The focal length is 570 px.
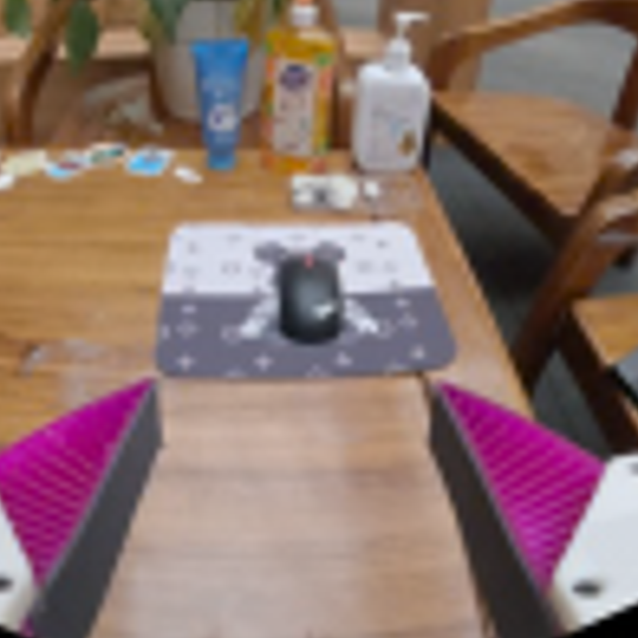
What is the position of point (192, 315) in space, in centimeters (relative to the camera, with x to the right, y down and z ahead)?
(-11.1, 0.0, 49.7)

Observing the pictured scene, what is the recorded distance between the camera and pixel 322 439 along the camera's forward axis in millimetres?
424

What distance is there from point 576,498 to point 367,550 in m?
0.282

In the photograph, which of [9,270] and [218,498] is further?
[9,270]

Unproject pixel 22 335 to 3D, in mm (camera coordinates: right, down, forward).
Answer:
(-257, 26, 455)

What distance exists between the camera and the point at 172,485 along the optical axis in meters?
0.383

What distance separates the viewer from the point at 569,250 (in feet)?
2.504

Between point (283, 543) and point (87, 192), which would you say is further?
point (87, 192)

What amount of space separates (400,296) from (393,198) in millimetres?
171

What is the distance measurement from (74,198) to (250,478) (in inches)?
15.88

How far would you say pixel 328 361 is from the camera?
47.4 centimetres

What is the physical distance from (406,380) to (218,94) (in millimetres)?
390

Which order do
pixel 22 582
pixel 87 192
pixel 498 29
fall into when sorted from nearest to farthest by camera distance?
pixel 22 582, pixel 87 192, pixel 498 29

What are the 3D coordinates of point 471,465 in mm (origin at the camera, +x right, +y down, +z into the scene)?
(34, 34, 122)

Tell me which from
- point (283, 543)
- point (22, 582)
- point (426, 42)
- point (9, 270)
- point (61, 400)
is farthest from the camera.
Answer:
point (426, 42)

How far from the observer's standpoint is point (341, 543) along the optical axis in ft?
1.191

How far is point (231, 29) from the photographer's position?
3.073 feet

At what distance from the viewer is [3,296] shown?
0.484 metres

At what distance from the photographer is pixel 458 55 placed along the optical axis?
49.04 inches

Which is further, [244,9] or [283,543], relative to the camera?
[244,9]

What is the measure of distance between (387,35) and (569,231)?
1.160m

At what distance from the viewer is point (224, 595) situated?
326 mm

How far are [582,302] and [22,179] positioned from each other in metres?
0.793
